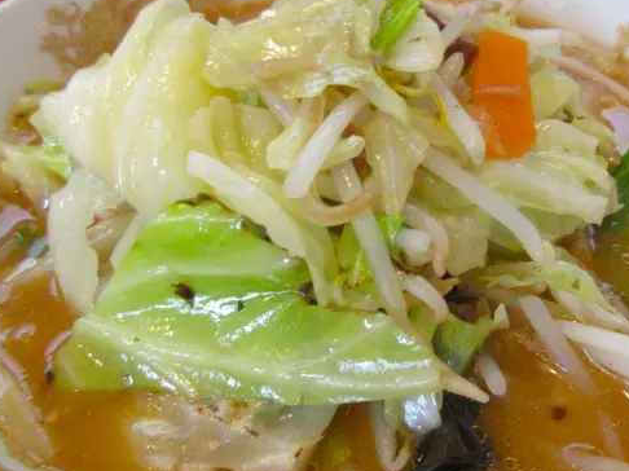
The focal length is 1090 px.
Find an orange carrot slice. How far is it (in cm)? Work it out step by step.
Position in the image: (504, 93)
Opposite edges: (497, 31), (511, 155)
Apparent span = √((511 - 497)² + (155 - 31)²) = 125 px
Physical span ≈ 2.9 cm
Depth = focal length · physical span / apparent span = 1090 · 2.9 / 125 = 25.3 cm
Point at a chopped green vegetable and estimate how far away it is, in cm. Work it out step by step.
Position in the image: (232, 324)
Opposite edges: (100, 300), (434, 362)
Apparent span = √((434 - 100)² + (362 - 300)²) = 340 px
Physical span ≈ 7.0 cm
Depth = focal length · physical span / apparent span = 1090 · 7.0 / 340 = 22.4 cm
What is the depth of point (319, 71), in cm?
22.8
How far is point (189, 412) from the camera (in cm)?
23.2
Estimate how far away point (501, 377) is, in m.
0.244
